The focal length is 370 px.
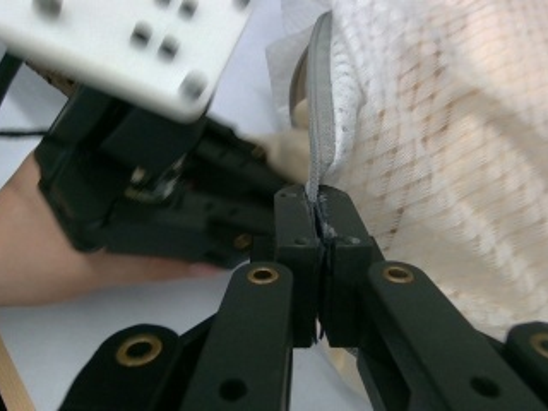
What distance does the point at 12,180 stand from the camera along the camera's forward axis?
0.561 ft

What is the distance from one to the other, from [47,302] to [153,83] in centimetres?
14.3

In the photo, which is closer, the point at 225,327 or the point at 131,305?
the point at 225,327

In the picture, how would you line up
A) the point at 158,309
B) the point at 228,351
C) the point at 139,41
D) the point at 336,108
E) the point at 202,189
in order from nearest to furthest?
the point at 228,351 < the point at 139,41 < the point at 336,108 < the point at 202,189 < the point at 158,309

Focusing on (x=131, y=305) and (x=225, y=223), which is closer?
(x=225, y=223)

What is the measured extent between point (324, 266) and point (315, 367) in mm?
121

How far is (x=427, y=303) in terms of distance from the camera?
2.46 inches

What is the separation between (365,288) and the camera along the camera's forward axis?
0.236ft

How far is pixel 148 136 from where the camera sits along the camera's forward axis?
0.387 ft

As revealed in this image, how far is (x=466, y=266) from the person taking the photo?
15.1 centimetres

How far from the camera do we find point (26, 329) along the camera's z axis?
24.0 cm

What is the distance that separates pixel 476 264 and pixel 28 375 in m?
0.254

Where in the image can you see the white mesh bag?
[488, 161]

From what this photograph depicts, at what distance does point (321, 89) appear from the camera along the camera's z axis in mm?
124

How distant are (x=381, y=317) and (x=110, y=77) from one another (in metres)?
0.080

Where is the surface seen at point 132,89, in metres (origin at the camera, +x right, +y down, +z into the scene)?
(-0.034, -0.028, 0.091)

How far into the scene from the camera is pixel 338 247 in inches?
3.04

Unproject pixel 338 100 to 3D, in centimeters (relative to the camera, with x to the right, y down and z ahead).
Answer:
(2.1, -3.5, 12.1)
